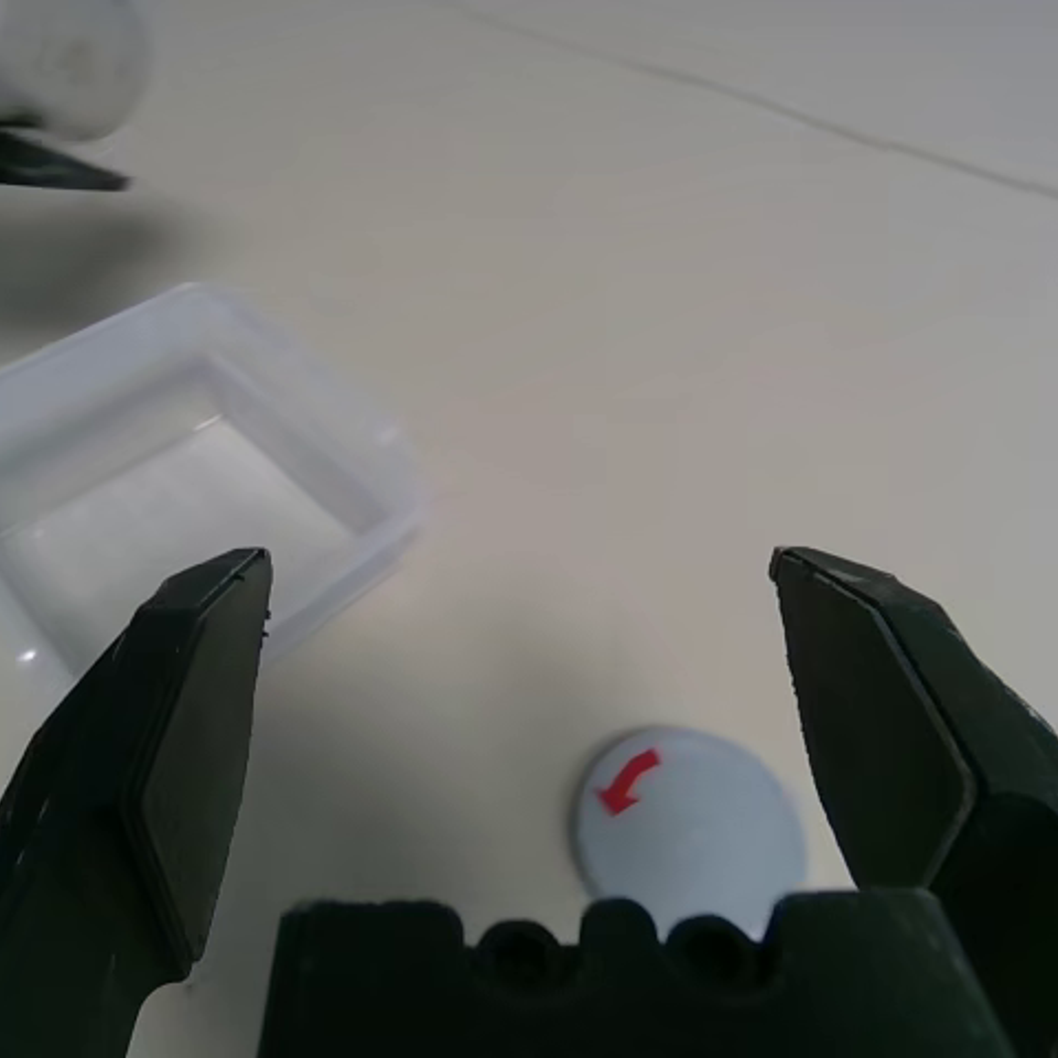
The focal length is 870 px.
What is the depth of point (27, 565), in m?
0.250
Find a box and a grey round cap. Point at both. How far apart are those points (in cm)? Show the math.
Box: pixel (168, 472), depth ~ 27.9 cm
Grey round cap: pixel (686, 814), depth ~ 18.9 cm
Offset across the image ~ 16.3 cm
Depth offset = 27.9 - 18.9 = 9.0 cm
Total distance = sqrt(offset across the image**2 + depth offset**2) = sqrt(16.3**2 + 9.0**2) = 18.6 cm
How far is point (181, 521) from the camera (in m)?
0.264
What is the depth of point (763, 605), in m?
0.230
